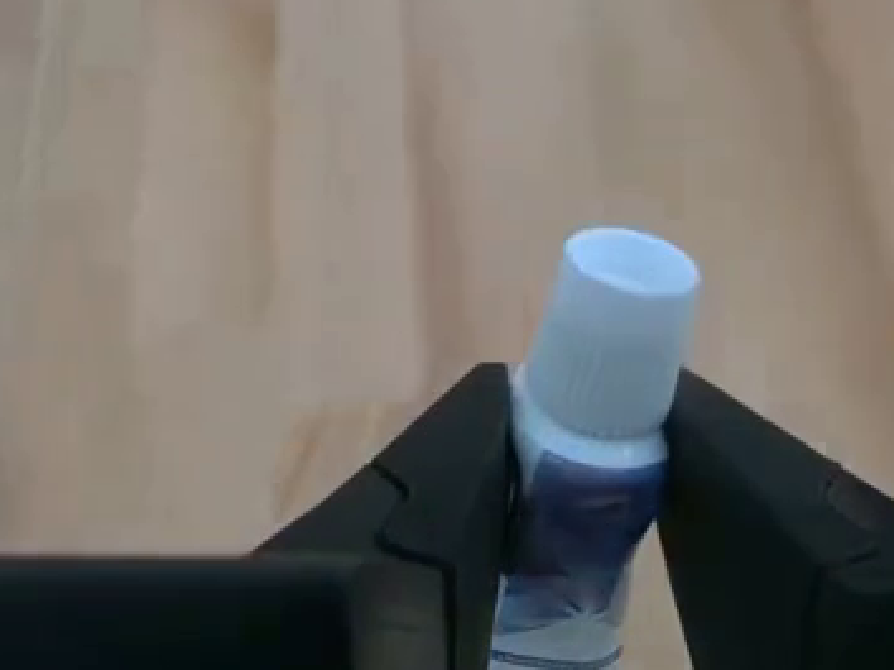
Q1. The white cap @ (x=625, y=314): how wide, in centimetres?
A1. 1.6 centimetres

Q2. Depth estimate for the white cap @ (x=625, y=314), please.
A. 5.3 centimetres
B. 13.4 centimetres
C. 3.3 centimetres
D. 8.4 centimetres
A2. D

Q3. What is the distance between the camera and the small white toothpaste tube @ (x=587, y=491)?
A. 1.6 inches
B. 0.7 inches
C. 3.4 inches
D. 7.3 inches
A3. C

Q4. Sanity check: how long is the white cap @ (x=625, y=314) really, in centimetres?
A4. 2.4 centimetres

